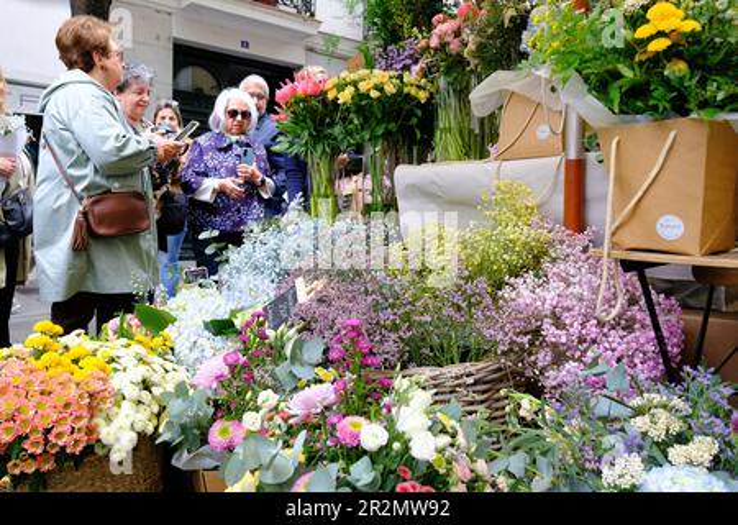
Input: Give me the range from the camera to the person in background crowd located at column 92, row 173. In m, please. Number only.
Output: 3.404
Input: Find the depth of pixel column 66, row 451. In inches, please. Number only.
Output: 88.7
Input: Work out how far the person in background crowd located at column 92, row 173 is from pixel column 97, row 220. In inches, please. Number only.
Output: 6.3
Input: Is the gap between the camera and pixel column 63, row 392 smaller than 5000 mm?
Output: yes
